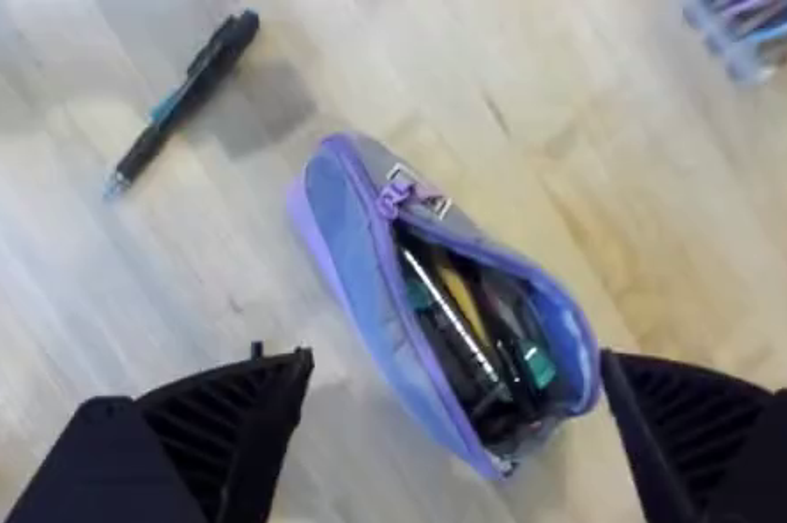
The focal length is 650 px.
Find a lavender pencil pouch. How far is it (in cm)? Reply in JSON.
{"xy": [377, 221], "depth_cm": 32.3}
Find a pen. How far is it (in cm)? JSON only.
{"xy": [216, 60], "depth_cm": 39.4}
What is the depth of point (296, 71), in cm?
41.1
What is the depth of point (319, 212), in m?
0.374
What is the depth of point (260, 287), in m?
0.402
